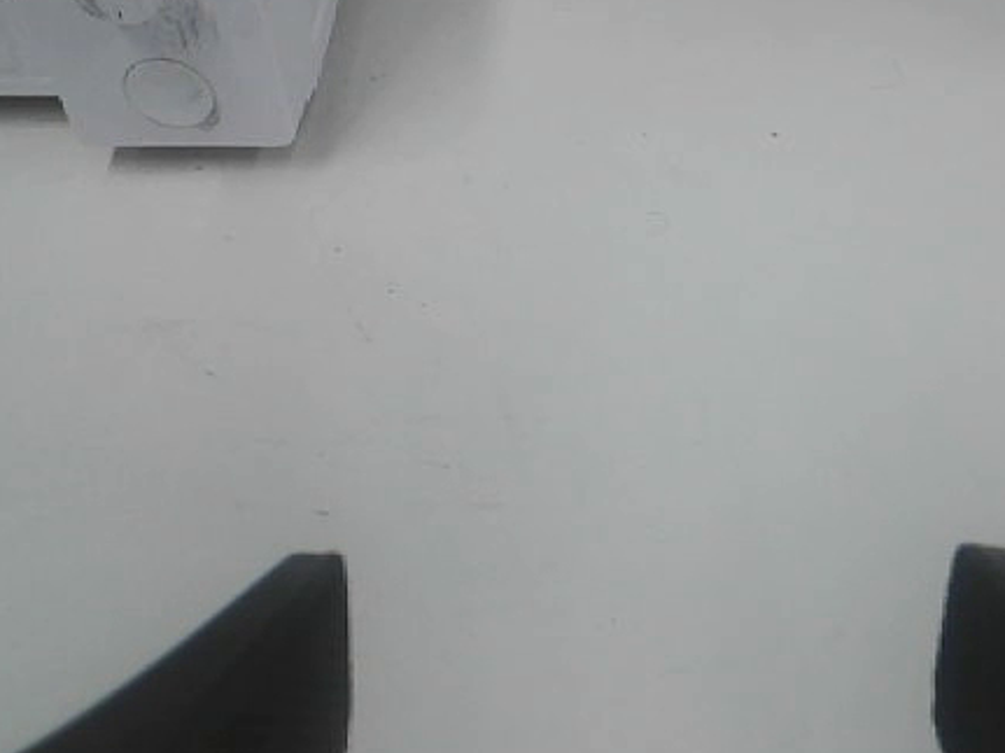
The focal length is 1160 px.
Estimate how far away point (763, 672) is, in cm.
37.2
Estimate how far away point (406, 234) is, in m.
0.50
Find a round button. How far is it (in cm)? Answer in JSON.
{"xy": [166, 94], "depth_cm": 48.9}
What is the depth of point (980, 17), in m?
0.62
